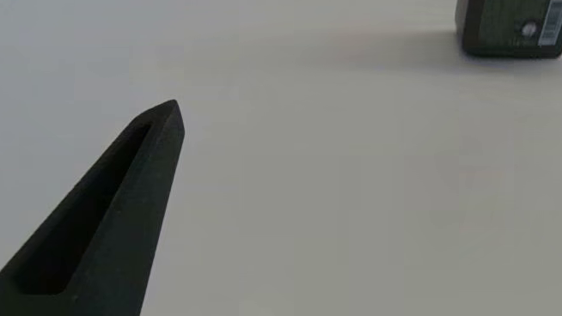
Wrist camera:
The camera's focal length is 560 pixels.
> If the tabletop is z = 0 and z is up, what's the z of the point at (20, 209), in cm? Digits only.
0.0
